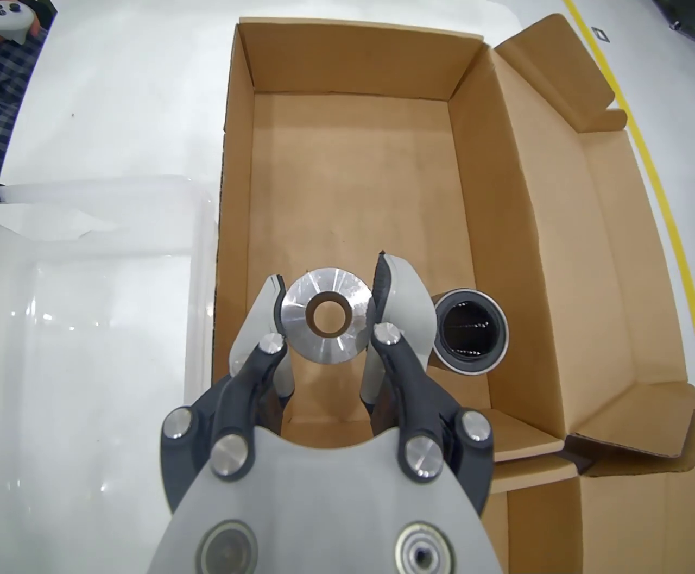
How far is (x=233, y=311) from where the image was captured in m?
0.18

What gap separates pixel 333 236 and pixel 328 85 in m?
0.15

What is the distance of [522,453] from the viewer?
146mm

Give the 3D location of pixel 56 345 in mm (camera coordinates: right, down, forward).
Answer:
(-233, 56, 198)

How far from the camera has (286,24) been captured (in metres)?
0.20

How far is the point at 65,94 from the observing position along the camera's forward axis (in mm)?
243

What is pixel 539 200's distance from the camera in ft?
0.62

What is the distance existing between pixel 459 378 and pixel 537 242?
0.409 ft

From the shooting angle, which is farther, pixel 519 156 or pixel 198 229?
pixel 519 156

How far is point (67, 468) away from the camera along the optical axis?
182mm

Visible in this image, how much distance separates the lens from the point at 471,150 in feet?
0.79

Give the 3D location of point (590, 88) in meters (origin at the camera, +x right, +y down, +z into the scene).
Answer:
(0.271, -0.203, 0.248)

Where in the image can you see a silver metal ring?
[327, 314]

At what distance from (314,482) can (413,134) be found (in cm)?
29.3

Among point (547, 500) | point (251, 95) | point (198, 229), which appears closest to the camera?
point (198, 229)

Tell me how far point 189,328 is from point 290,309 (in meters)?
0.05

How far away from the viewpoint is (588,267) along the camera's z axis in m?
0.21

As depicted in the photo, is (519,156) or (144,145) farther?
(144,145)
